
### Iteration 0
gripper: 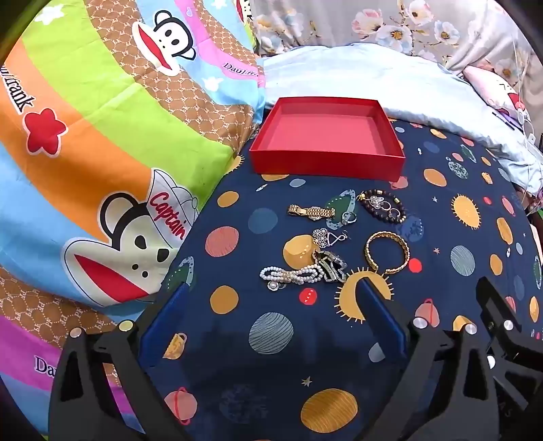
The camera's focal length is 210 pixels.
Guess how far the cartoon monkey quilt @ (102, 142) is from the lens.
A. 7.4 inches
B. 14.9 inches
A
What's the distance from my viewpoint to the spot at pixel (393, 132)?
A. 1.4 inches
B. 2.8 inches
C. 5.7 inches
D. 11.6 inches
D

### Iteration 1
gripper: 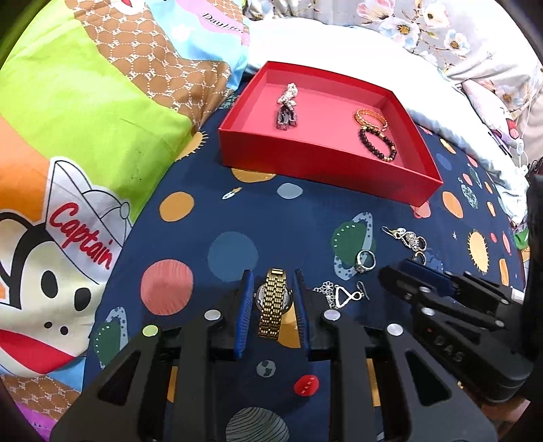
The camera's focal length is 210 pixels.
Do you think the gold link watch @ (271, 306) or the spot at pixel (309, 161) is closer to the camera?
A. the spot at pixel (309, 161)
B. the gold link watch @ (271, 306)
B
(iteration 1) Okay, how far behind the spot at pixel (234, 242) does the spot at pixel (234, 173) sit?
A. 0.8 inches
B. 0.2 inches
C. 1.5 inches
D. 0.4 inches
C
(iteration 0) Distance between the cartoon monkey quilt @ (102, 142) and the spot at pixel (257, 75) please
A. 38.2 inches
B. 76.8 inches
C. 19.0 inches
C

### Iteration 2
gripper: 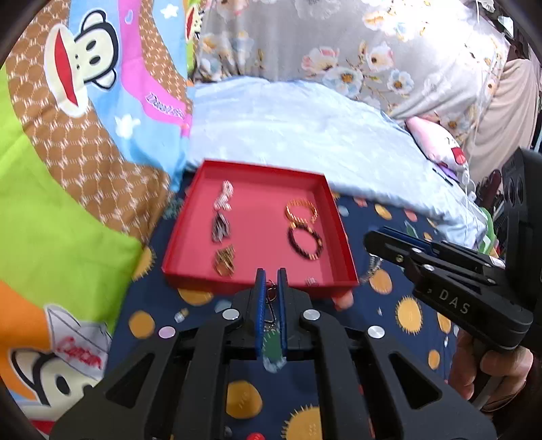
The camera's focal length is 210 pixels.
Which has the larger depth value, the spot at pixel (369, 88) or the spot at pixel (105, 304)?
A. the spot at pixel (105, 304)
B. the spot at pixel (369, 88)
B
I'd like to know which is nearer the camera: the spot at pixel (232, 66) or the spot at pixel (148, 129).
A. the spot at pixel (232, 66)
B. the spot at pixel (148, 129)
B

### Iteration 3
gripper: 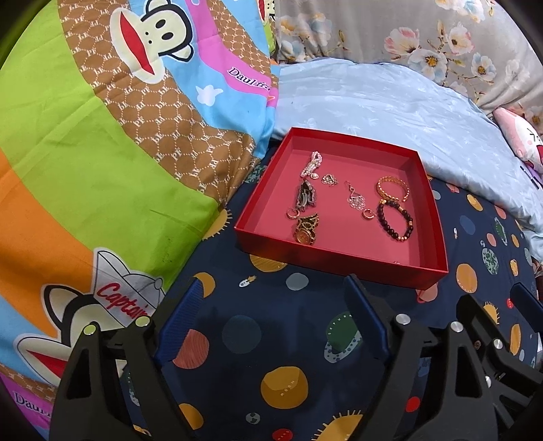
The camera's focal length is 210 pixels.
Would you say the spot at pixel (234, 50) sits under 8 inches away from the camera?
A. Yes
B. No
B
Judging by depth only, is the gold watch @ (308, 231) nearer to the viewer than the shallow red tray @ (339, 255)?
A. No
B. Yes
A
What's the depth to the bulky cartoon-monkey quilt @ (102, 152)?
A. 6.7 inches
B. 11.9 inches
A
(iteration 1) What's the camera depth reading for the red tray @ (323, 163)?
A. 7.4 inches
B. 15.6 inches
A
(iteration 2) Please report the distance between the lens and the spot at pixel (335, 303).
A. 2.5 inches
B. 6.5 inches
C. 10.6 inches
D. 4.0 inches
C
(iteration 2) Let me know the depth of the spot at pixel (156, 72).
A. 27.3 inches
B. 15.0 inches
B
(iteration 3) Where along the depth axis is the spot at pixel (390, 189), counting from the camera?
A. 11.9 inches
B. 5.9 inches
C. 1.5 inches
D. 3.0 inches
A
